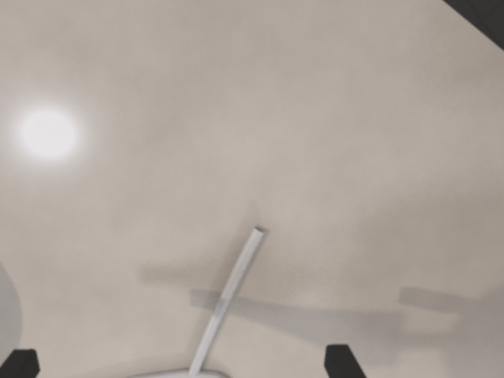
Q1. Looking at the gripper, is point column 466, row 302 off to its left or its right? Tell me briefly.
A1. right

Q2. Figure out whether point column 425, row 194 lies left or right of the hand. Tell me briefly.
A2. Right, that's it.

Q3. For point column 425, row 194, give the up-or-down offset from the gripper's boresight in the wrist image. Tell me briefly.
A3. Should be 4.5 cm up.

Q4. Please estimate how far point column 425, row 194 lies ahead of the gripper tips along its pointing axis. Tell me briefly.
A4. Around 6.9 cm forward.

